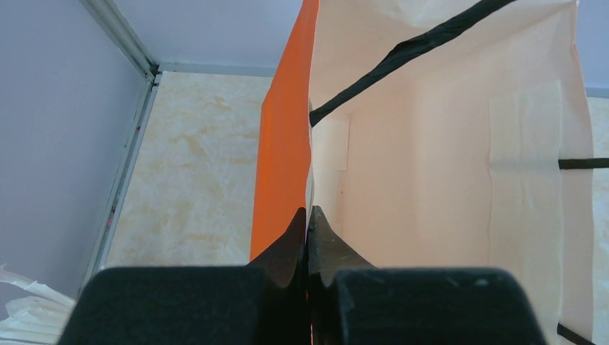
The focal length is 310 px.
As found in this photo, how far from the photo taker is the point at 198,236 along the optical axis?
0.514 m

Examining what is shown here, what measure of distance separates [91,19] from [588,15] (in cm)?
79.4

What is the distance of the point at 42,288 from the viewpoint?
280mm

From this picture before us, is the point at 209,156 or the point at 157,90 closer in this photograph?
the point at 209,156

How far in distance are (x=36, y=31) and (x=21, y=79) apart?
71 mm

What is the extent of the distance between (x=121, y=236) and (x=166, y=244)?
0.258 feet

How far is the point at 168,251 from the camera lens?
506 mm

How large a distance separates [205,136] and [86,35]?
0.243 meters

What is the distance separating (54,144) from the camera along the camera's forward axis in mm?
462

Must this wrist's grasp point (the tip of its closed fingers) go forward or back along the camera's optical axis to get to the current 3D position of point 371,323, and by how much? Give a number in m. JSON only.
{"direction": "back", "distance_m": 0.119}

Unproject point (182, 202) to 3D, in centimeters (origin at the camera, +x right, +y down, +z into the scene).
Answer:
(-22.0, 5.1, 53.5)

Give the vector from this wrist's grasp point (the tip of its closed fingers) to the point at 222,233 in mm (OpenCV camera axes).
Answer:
(-145, 83, 366)

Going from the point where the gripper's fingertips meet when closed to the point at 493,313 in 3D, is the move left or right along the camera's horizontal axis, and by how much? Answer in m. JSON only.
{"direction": "right", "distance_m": 0.018}

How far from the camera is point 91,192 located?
1.781 feet

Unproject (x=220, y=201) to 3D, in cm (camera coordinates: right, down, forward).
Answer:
(-15.4, 5.0, 53.4)

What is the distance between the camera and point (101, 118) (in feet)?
1.814

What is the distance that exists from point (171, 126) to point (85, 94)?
14.1 centimetres

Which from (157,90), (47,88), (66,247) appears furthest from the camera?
(157,90)

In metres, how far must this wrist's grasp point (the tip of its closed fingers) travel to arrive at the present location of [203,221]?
0.418

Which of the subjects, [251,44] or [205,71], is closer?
[251,44]

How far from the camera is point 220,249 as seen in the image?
1.660ft

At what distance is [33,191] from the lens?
1.427 ft

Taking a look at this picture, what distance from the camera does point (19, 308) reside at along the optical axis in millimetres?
263

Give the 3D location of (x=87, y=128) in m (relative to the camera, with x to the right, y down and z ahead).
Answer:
(-0.378, -0.075, 0.522)

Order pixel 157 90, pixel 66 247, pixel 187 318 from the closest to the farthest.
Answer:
pixel 187 318, pixel 66 247, pixel 157 90

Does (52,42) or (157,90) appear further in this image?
(157,90)

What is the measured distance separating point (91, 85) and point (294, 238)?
586mm
